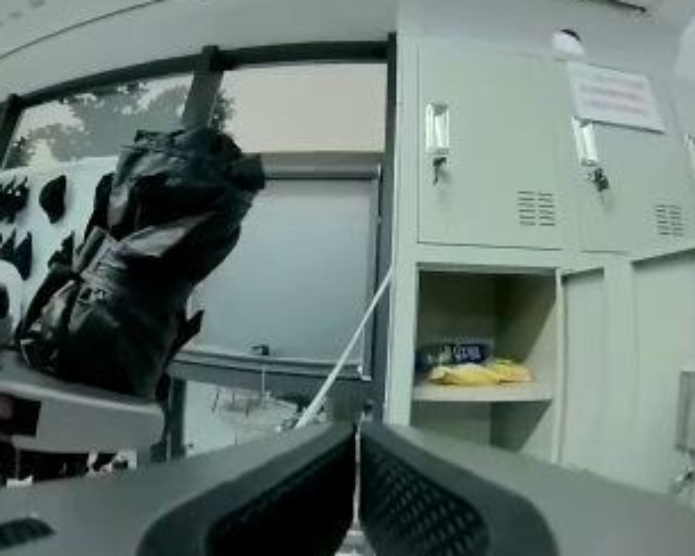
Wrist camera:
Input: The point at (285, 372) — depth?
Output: 127.6 centimetres
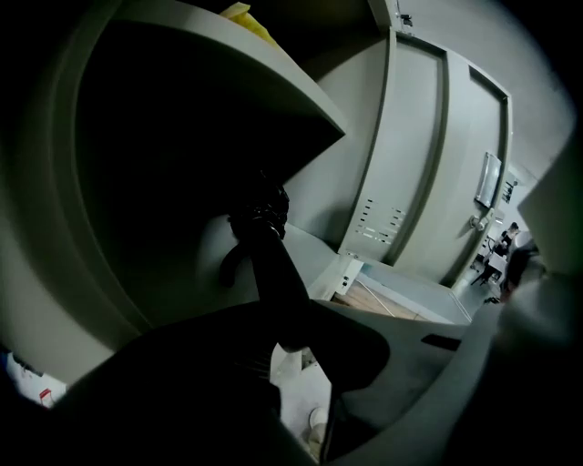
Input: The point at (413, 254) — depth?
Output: 18.4 centimetres
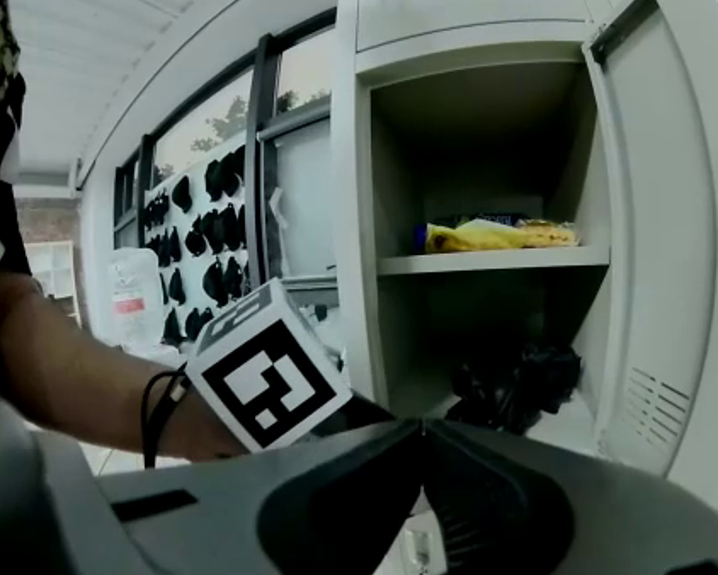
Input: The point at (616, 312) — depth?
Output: 15.1 centimetres
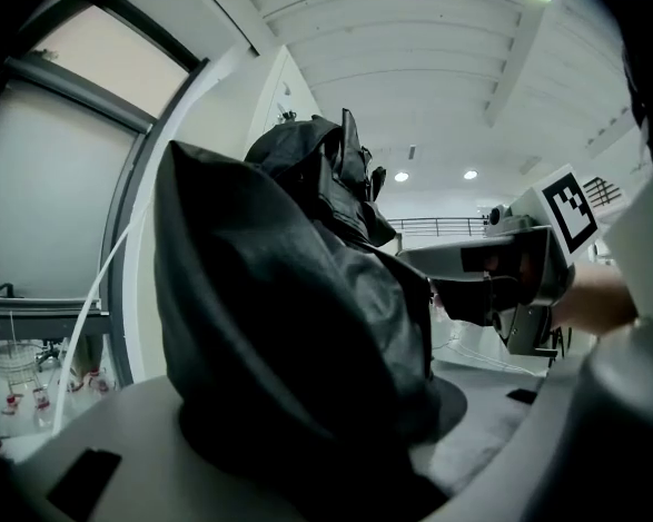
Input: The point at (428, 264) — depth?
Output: 12.5 centimetres
